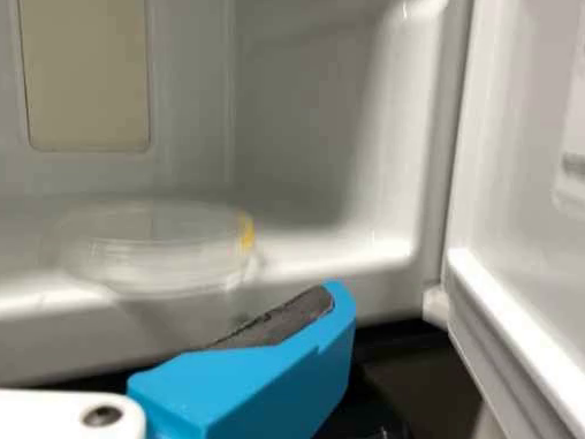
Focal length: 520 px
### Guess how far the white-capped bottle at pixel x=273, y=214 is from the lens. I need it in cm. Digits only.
No white-capped bottle in view.

